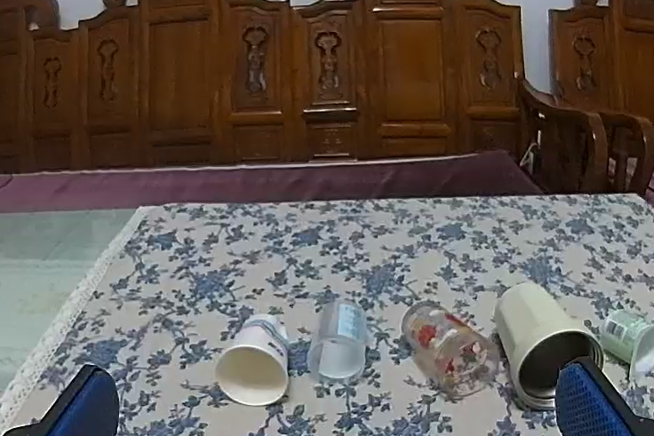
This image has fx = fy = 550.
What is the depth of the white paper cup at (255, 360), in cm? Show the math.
Real span: about 6.7 cm
Endpoints: (218, 360), (287, 360)
Span in pixels = 287 - 218 = 69 px
Depth = focal length * real span / span in pixels = 550 * 6.7 / 69 = 53.4 cm
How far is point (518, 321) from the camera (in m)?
0.52
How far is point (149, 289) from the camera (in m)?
0.72
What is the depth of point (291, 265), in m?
0.79
